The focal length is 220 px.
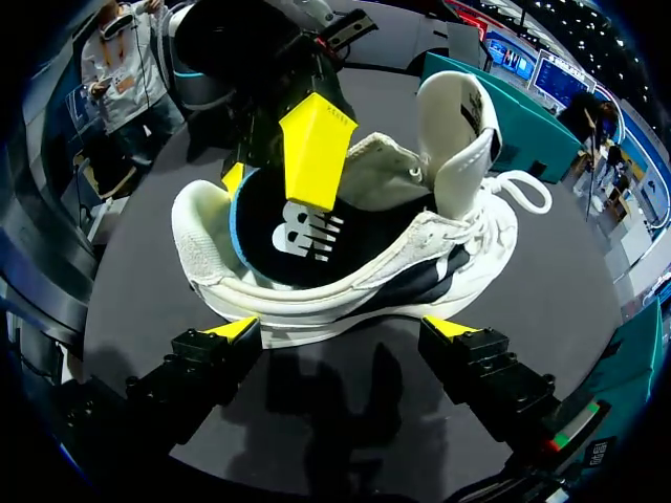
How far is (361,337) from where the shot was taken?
0.166 metres

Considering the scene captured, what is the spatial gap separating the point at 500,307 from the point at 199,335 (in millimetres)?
251

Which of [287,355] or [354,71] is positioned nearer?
[287,355]

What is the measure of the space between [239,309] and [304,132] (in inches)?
3.54

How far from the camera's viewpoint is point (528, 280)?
0.198 meters

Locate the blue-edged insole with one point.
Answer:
(298,236)

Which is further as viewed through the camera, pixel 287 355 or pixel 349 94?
pixel 349 94

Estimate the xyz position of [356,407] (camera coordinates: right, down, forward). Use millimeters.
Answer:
(12, 125, 133)

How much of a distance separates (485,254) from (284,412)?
20.3cm

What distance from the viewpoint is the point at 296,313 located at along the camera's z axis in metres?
0.104

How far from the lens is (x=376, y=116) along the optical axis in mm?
381

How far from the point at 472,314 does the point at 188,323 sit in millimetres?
264

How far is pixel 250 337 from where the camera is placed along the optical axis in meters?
0.092

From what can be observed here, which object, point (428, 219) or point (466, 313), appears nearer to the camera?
point (428, 219)

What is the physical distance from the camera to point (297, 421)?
0.124 metres

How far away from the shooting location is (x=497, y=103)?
0.245 m

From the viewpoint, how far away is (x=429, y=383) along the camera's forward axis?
144mm

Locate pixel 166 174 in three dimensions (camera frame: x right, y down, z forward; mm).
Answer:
(-283, -109, 267)
